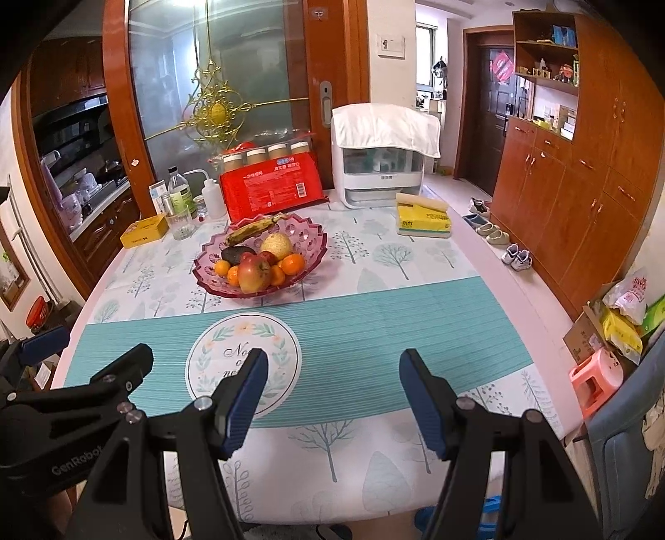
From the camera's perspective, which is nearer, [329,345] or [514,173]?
[329,345]

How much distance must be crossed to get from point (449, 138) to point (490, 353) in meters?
3.46

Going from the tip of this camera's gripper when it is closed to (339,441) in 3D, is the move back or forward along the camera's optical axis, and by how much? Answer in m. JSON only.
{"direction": "forward", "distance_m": 0.157}

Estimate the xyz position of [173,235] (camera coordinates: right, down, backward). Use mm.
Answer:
(-490, -153, -657)

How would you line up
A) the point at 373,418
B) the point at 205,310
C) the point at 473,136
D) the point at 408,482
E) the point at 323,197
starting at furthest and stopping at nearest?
the point at 473,136, the point at 323,197, the point at 205,310, the point at 373,418, the point at 408,482

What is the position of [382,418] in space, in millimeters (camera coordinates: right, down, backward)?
(67, 180, -305)

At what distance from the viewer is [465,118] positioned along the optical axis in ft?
7.71

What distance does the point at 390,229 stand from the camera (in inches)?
24.74

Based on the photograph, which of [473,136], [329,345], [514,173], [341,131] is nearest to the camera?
[329,345]

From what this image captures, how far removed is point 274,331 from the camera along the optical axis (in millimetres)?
420

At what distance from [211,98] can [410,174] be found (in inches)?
26.39

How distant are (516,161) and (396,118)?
5.647ft

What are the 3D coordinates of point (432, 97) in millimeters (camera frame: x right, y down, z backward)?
(1307, -2483, -2488)

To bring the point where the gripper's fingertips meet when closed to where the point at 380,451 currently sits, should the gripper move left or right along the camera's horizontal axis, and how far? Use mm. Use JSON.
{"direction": "right", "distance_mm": 59}

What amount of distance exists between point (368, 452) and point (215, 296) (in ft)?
1.33

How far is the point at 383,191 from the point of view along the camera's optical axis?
684mm

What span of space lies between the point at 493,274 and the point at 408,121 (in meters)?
0.44

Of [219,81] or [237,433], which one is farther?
[219,81]

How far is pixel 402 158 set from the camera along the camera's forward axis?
62.3 centimetres

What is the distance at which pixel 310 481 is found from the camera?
24.6 centimetres

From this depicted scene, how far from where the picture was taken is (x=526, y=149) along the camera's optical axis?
1.32 meters

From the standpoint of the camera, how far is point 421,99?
8.155 ft

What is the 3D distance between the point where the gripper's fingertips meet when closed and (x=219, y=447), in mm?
77

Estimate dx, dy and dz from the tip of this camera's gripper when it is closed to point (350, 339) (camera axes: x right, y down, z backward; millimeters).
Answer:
(26, 51, -274)

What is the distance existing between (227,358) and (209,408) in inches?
13.30

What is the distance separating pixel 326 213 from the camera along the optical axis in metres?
0.70

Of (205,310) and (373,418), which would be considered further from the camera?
(205,310)
